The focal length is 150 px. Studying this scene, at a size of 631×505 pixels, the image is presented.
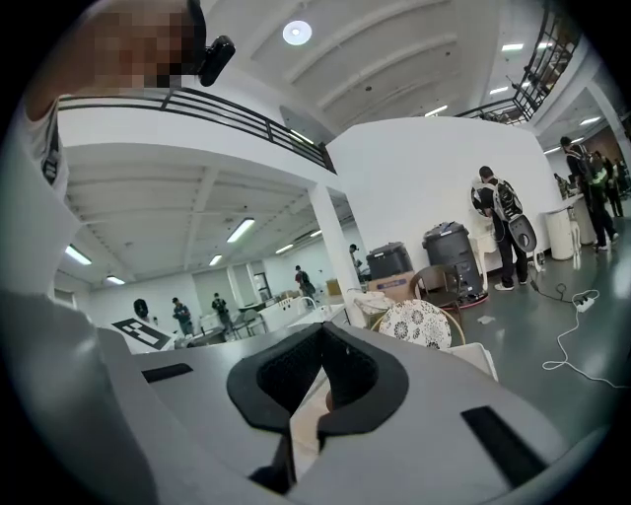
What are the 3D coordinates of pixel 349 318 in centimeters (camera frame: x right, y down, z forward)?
(42.2, 94.7, 197.2)

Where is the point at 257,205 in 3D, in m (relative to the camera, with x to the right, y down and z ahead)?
(-1.177, -0.864, 2.664)

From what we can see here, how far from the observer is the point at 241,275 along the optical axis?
17.758 ft

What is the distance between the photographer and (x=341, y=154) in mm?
2830

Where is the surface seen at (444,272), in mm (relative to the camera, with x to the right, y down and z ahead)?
(1389, 244, 1370)

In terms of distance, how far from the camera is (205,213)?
1904 millimetres

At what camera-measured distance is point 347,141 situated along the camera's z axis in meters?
2.711

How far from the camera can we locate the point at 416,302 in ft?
2.370

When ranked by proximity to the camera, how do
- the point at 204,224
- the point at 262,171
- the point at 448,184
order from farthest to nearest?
the point at 204,224
the point at 448,184
the point at 262,171

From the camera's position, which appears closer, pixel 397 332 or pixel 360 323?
pixel 397 332

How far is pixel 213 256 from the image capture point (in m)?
4.241

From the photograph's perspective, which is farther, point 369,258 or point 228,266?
point 228,266

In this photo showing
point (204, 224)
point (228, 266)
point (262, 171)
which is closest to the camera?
point (262, 171)

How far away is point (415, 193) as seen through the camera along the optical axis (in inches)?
84.56

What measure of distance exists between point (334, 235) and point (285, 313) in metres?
3.063

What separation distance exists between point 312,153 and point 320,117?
2265 mm

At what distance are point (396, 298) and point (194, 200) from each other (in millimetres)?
3092

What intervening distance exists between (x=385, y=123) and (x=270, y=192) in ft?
8.379

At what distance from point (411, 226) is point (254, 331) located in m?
4.557

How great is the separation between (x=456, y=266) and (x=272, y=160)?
2494 millimetres

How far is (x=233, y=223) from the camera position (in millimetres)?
2912

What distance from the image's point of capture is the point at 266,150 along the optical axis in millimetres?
1522

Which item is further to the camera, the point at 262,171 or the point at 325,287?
the point at 325,287
